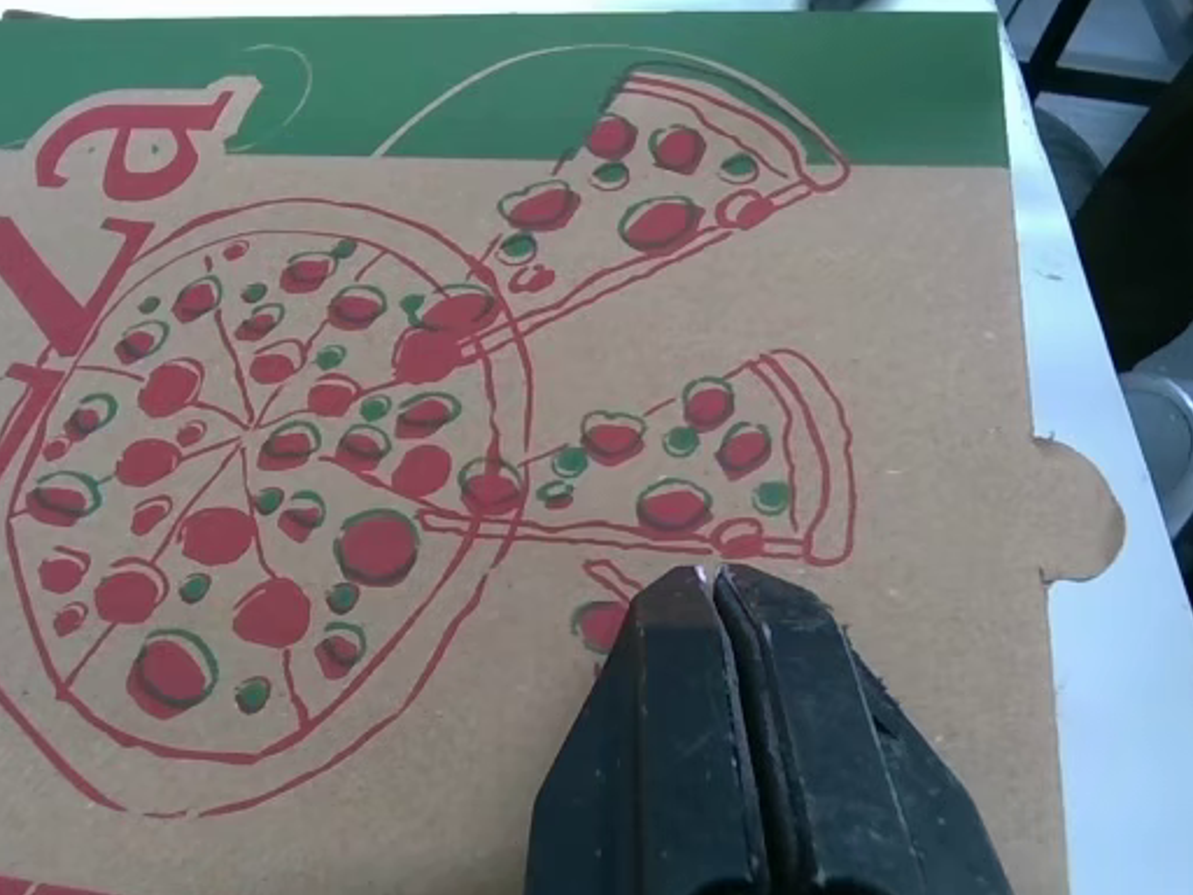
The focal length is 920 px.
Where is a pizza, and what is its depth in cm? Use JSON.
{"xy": [222, 560], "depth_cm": 11.4}
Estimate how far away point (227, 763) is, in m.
0.100
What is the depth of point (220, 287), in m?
0.144
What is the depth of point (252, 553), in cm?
11.4
